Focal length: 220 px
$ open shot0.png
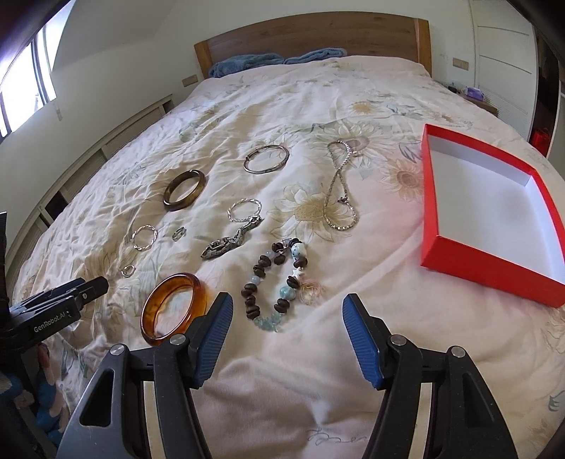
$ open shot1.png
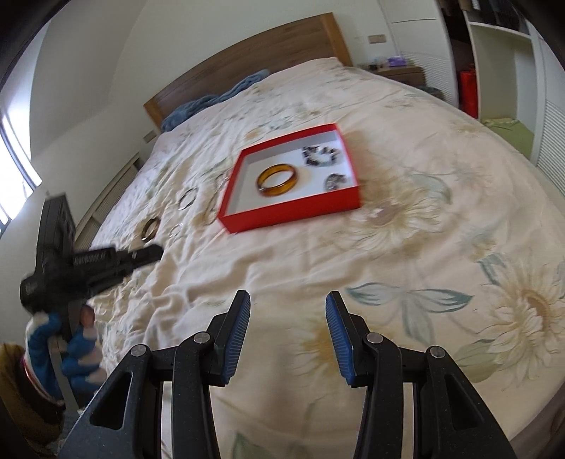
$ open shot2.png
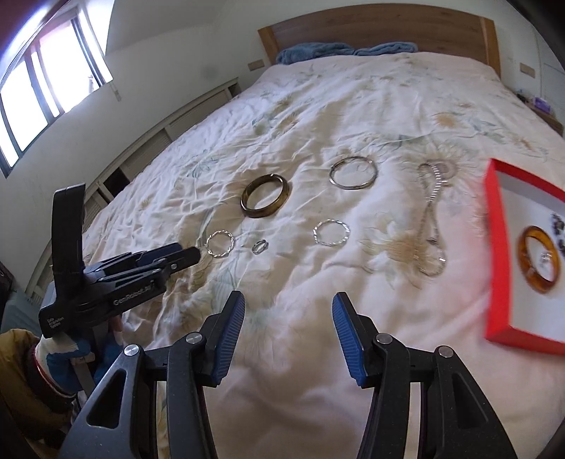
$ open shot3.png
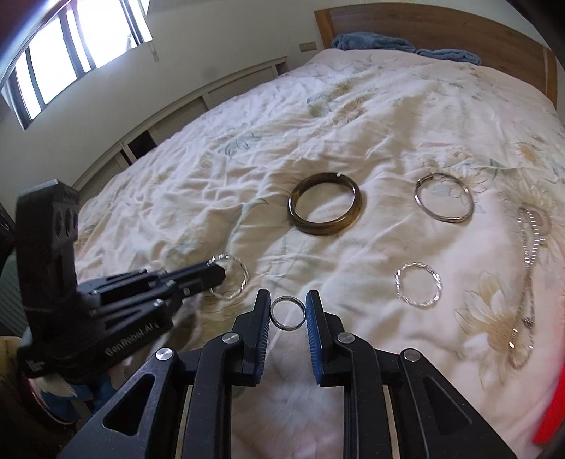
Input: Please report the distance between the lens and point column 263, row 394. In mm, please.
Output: 119
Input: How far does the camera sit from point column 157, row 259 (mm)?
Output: 198
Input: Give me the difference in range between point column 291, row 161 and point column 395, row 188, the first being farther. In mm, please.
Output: 38
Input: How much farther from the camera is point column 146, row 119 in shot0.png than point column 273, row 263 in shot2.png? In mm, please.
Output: 1150
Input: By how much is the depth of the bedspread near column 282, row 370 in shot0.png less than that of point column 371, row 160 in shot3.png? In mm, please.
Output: 101
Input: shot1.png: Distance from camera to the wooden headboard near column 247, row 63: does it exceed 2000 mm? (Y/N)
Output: N
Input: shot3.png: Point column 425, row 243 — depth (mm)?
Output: 161
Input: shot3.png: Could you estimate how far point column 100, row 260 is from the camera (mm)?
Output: 259
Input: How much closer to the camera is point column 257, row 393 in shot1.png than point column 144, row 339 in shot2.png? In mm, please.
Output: 54
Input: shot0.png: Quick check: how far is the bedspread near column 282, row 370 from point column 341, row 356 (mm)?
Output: 40
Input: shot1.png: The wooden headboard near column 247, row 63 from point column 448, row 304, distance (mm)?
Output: 1957
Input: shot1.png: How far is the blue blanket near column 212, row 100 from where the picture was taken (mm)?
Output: 1349
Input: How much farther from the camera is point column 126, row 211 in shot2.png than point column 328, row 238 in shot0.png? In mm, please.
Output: 283
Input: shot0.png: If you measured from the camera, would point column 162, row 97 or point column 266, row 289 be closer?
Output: point column 266, row 289
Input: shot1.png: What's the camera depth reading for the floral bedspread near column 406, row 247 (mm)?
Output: 203
